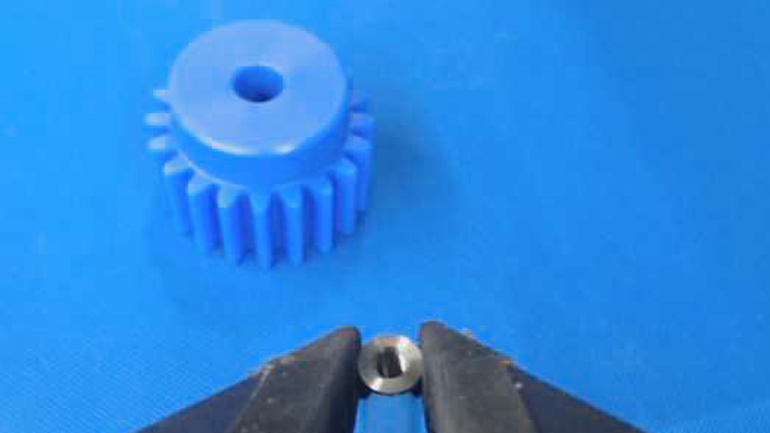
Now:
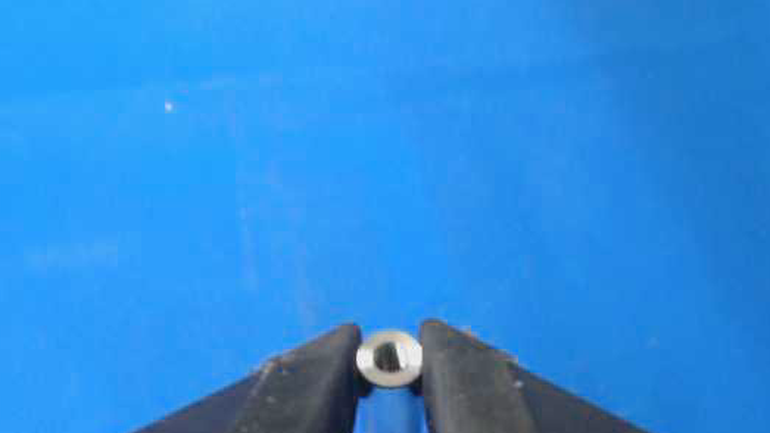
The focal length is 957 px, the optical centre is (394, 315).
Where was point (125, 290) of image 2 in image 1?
[72, 15]
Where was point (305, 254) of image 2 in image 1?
out of view
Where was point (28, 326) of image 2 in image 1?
out of view
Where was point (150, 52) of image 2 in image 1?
out of view
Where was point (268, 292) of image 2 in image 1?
[188, 15]
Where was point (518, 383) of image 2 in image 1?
on the gripper
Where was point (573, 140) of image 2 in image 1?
out of view
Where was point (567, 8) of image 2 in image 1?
out of view
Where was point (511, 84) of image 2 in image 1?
out of view
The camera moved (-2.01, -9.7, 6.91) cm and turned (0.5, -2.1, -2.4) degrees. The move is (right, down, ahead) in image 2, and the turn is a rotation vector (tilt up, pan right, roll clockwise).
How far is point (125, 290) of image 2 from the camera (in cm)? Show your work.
Match in image 1: (72, 15)
Lens distortion: small
Without the rotation = (72, 15) rotated by (-0.5, 2.1, 2.4) degrees = (124, 15)
Disparity in y = 15 - 290 = -275 px
Pixels from centre = 15 - 315 = -300 px
Depth = (focal length * move down - pixels from centre * move ahead) / disparity = (957 * (-9.7) - (-300) * 6.91) / (-275) = (-9282.9 - (-2073)) / (-275) = -7209.9 / (-275) = 26.2 cm
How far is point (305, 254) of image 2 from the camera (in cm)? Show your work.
Match in image 1: out of view, so can't triangulate
Depth ≈ 27.1 cm
